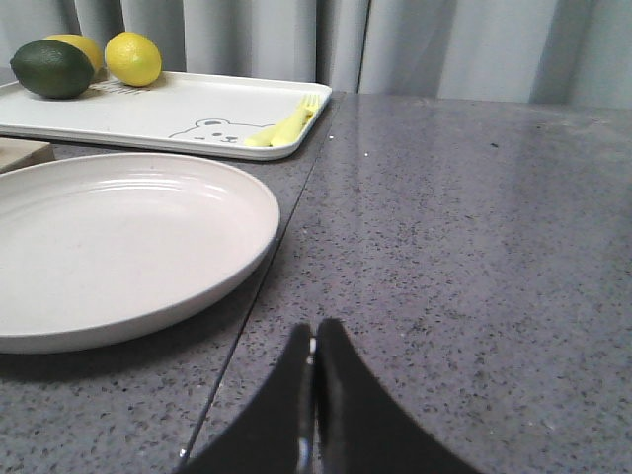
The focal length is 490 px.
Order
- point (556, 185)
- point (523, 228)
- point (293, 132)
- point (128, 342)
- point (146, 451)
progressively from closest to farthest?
point (146, 451)
point (128, 342)
point (523, 228)
point (556, 185)
point (293, 132)

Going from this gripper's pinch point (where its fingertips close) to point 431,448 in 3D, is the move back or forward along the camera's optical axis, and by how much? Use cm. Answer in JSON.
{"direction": "back", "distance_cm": 5.1}

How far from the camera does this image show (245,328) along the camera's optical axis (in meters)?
0.229

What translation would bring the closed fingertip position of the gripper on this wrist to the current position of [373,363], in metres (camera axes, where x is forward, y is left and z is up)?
(0.095, -0.023, -0.028)

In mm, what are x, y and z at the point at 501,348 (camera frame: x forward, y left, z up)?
(224, -86, -56)

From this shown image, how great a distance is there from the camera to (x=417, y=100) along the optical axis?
0.635 metres

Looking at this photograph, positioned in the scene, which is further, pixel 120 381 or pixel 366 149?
pixel 366 149

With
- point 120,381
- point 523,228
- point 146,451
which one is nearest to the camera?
point 146,451

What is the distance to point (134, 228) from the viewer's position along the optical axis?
0.997ft

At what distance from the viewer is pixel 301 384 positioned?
84 mm

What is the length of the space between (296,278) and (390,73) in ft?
1.549

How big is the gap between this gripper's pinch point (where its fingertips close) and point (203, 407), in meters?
0.093

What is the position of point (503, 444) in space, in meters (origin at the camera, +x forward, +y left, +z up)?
(0.178, -0.069, -0.080)

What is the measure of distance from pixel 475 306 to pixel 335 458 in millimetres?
200

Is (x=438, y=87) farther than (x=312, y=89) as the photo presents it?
Yes

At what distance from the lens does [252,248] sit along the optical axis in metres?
0.264

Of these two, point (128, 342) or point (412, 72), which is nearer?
point (128, 342)

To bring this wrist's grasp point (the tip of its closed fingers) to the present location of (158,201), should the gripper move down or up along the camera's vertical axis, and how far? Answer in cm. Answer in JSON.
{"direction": "up", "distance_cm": 4.8}

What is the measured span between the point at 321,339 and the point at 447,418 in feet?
0.366

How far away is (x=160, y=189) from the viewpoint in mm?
344

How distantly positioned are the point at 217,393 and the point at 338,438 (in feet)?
0.449

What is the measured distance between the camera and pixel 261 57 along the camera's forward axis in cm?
68.4

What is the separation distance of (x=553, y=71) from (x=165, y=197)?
0.542 m

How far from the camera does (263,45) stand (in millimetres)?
675

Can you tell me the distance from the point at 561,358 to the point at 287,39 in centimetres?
55.4

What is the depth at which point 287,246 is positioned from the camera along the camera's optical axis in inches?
11.73

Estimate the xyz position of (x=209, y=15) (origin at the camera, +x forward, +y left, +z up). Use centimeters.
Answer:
(66.1, 13.9, 28.4)
